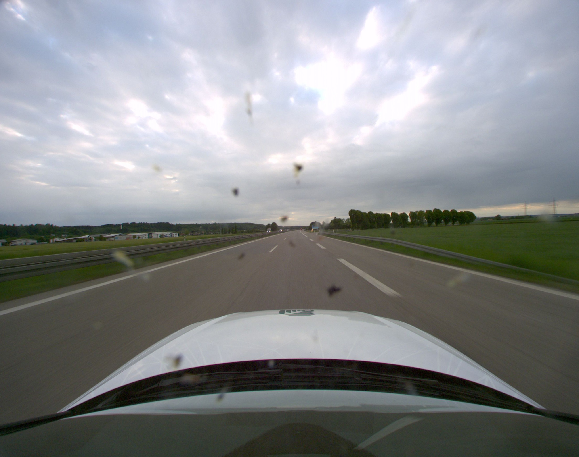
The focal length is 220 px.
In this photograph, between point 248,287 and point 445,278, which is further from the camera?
point 445,278

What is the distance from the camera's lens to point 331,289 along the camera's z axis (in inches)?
217

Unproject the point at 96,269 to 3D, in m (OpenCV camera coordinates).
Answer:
(-7.64, 1.62, 8.39)

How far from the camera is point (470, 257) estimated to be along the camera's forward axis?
329 inches

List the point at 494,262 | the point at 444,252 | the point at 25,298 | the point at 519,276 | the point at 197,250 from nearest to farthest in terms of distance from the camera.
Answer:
1. the point at 25,298
2. the point at 519,276
3. the point at 494,262
4. the point at 444,252
5. the point at 197,250

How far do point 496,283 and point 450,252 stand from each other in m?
4.02

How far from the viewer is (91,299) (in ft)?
16.6

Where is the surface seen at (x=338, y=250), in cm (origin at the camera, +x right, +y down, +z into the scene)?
(304, 159, 1472)

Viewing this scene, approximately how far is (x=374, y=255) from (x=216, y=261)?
850 centimetres

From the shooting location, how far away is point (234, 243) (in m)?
24.9

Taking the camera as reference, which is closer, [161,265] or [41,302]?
[41,302]

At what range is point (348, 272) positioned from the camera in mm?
7424

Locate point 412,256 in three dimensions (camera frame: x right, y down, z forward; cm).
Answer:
(618, 151, 1121)

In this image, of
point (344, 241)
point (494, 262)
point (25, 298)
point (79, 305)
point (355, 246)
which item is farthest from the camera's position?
point (344, 241)

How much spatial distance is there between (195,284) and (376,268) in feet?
20.4

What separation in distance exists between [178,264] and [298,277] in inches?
252

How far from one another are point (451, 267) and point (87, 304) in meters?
10.8

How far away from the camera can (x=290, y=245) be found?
802 inches

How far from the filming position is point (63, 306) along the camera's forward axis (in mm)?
4544

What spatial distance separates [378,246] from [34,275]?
57.1 feet

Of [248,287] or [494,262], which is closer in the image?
[248,287]

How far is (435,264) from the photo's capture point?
8.59 metres

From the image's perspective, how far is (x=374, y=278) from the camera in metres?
6.55
